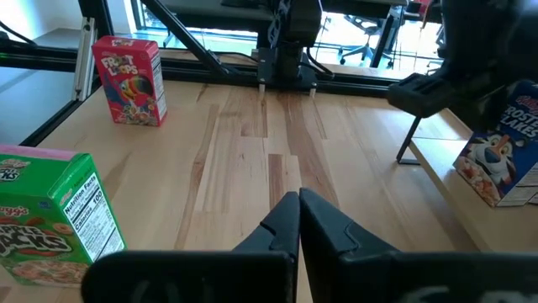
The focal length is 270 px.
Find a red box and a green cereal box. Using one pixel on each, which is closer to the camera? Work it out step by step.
Red box: pixel (128, 59), depth ≈ 36.3 cm
Green cereal box: pixel (60, 232), depth ≈ 18.0 cm
Depths: 18.0 < 36.3
Answer: green cereal box
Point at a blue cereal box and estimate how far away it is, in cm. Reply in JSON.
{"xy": [496, 164], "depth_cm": 29.4}
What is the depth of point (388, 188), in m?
0.375
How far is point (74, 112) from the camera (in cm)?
43.7
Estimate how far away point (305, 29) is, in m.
0.496
